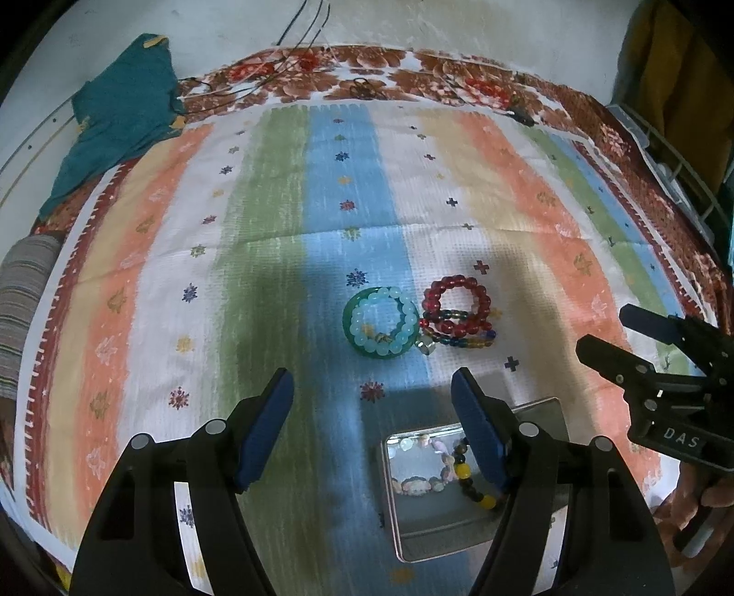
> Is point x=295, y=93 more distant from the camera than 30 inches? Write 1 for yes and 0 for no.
0
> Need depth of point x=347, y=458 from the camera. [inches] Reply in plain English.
About 8.2 inches.
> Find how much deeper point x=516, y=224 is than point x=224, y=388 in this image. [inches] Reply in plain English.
Point x=516, y=224 is 5.0 inches farther back.
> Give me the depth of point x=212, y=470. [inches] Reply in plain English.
Roughly 2.3 inches.
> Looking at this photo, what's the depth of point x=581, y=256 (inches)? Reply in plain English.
That's 13.3 inches.
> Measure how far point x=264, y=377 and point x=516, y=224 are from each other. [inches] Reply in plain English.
They're about 14.5 inches apart.
